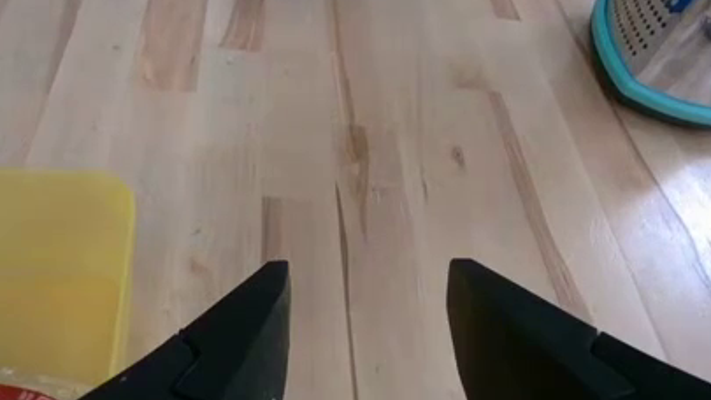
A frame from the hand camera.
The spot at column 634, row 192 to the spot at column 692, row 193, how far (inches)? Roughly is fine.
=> 2
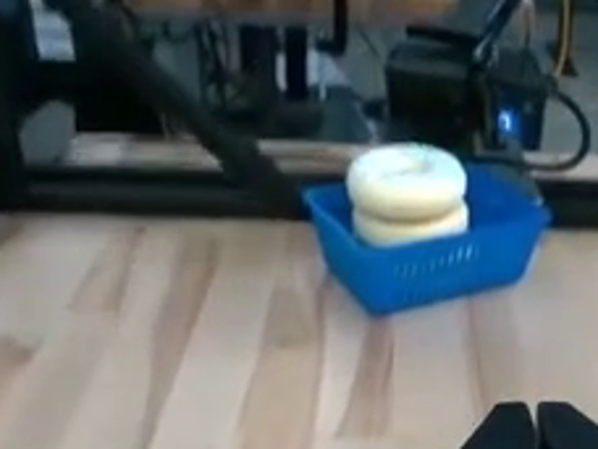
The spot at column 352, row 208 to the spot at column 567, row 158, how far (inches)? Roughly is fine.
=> 12
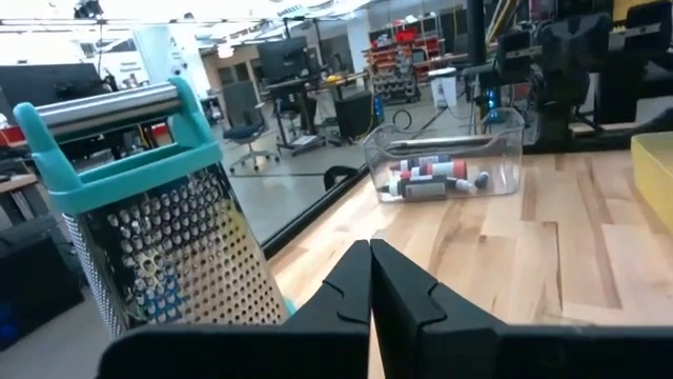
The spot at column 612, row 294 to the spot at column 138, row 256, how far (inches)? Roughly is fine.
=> 16
